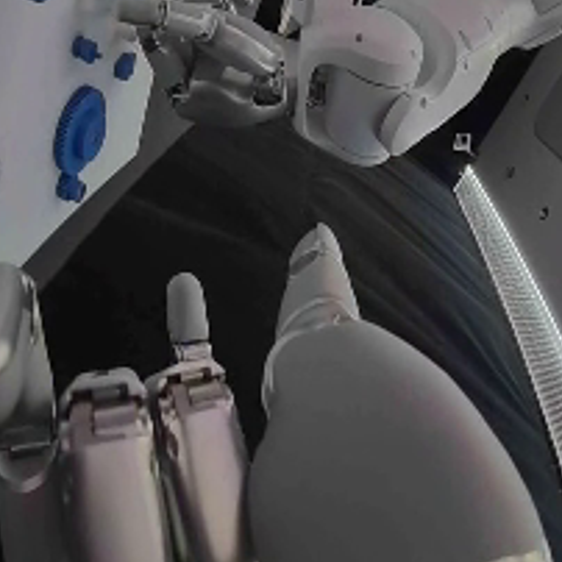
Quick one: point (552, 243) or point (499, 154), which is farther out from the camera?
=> Point (499, 154)
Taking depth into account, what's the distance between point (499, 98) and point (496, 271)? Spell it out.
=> Five feet
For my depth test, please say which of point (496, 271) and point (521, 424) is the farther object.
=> Point (496, 271)
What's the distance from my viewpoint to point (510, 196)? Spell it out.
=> Seven feet
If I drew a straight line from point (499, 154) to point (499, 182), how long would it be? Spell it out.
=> One foot
